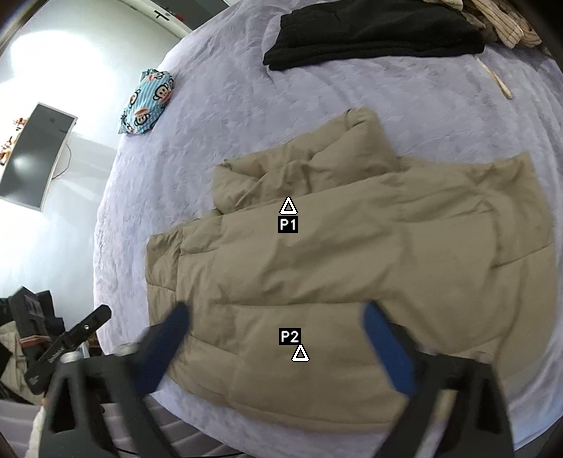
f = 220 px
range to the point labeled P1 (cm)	20
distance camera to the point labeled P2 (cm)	17
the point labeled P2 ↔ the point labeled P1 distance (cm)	13
